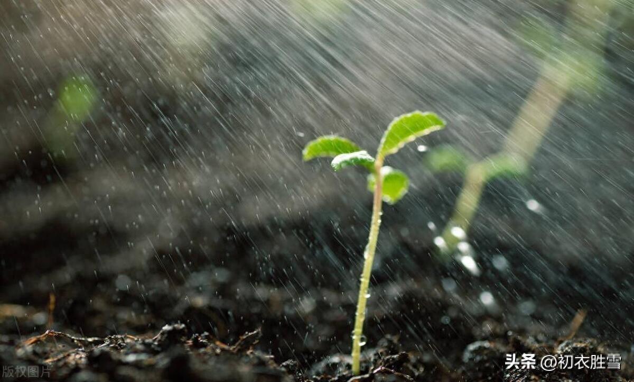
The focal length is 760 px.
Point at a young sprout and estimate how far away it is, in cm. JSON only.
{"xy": [377, 183], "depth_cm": 18.6}
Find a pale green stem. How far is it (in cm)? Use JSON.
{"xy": [367, 265], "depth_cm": 18.7}
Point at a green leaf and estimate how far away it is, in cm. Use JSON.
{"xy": [408, 130], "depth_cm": 17.9}
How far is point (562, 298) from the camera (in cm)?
27.5
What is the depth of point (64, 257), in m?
0.280
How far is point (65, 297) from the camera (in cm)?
25.0
